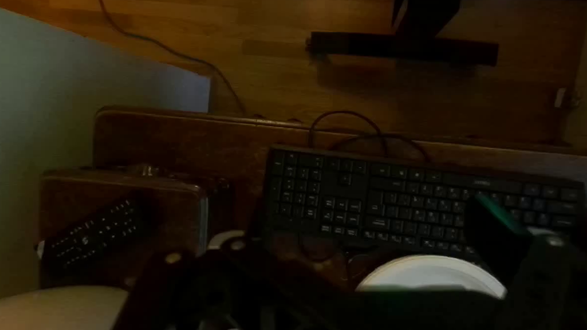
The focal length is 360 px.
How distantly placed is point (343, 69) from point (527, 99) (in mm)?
625

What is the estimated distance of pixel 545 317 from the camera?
77mm

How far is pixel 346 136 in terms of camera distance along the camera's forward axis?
52.7 cm

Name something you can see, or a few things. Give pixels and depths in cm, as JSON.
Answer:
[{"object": "black remote", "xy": [94, 234], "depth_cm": 43.8}]

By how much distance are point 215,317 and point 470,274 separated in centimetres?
44.9

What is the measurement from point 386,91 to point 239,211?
0.890 metres

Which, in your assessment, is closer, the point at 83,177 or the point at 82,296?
the point at 82,296

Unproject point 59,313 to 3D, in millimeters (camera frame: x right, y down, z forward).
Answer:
(-223, 141, 352)

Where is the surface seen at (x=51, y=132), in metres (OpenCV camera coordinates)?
(-0.396, -0.053, 0.605)

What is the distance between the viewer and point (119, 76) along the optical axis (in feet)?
2.563

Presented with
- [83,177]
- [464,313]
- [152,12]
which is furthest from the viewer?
[152,12]

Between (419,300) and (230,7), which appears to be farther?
(230,7)

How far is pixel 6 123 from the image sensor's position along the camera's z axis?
20.69 inches

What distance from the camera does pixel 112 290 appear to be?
1.457ft

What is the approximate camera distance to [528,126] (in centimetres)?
119.2

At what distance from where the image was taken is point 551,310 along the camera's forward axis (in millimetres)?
80

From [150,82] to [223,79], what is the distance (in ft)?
1.635

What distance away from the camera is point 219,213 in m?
0.491
